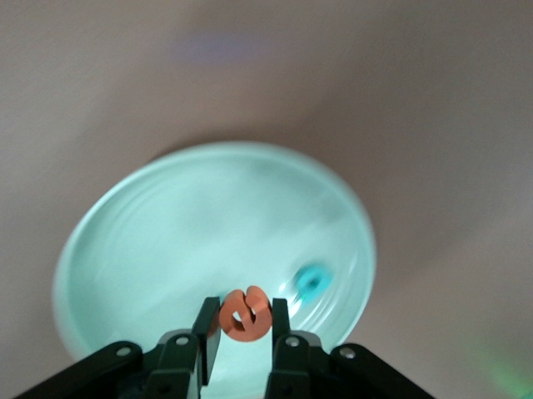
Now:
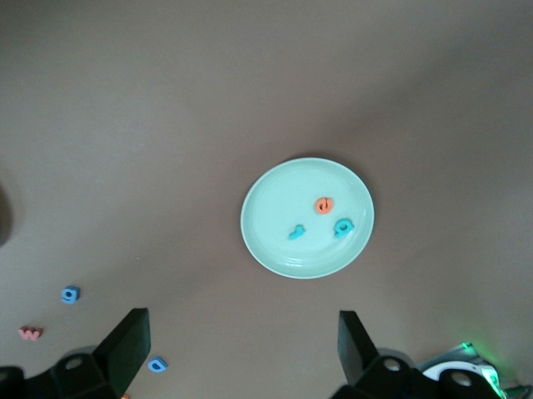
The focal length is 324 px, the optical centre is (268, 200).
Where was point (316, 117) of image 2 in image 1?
[199, 40]
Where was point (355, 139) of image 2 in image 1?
[306, 86]
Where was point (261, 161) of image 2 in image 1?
[88, 175]
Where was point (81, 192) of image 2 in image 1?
out of view
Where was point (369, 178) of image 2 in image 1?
[349, 172]
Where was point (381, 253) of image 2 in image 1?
[388, 307]
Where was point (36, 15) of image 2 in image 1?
out of view
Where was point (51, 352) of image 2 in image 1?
out of view
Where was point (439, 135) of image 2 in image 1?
[485, 55]
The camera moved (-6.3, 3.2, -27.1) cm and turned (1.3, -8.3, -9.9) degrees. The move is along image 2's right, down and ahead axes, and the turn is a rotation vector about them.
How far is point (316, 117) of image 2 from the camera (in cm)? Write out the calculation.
In image 1: (199, 40)
Lens distortion: small
With the camera's turn undone = (199, 40) rotated by (-1.3, 8.3, 9.9) degrees = (274, 46)
Disparity in y = 46 - 117 = -71 px
Pixels from centre = 46 - 200 = -154 px
Depth = (focal length * move down - pixels from centre * move ahead) / disparity = (324 * 3.2 - (-154) * (-27.1)) / (-71) = (1036.8 - 4173.4) / (-71) = -3136.6 / (-71) = 44.2 cm
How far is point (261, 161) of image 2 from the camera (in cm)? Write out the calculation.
In image 1: (88, 175)
Lens distortion: small
With the camera's turn undone = (88, 175) rotated by (-1.3, 8.3, 9.9) degrees = (151, 159)
Disparity in x = 151 - 261 = -110 px
Pixels from centre = 151 - 268 = -117 px
Depth = (focal length * move right - pixels from centre * move ahead) / disparity = (324 * (-6.3) - (-117) * (-27.1)) / (-110) = (-2041.2 - 3170.7) / (-110) = -5211.9 / (-110) = 47.4 cm
